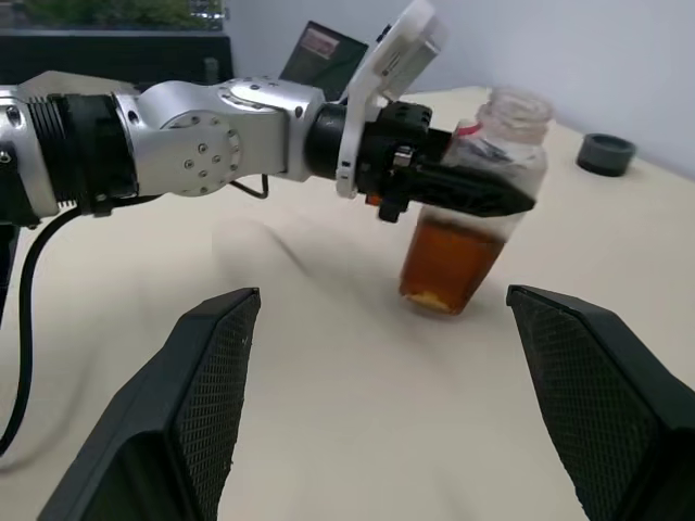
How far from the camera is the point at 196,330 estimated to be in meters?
0.074

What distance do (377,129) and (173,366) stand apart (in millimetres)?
225

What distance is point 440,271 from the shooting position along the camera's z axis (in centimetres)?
30.7

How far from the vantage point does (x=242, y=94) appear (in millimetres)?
265

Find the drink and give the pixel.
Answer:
(447, 264)

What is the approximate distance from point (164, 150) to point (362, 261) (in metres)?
0.200

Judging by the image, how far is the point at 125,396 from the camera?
0.061 m

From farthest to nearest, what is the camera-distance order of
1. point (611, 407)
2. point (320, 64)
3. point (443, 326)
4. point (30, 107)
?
point (320, 64), point (443, 326), point (30, 107), point (611, 407)

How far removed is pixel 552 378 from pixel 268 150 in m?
0.233

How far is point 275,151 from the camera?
0.280 metres

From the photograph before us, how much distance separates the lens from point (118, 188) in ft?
0.779

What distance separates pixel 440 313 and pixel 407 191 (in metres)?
0.115

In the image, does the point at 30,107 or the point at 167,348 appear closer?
the point at 167,348

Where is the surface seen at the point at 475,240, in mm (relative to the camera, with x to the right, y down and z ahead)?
(86, -13, 279)

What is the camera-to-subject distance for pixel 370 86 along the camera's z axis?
24.7cm

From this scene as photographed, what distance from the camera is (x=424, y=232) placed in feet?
0.966

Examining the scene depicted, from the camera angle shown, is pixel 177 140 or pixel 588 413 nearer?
pixel 588 413

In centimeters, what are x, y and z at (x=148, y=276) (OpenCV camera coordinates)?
(-16.0, 1.3, 35.3)
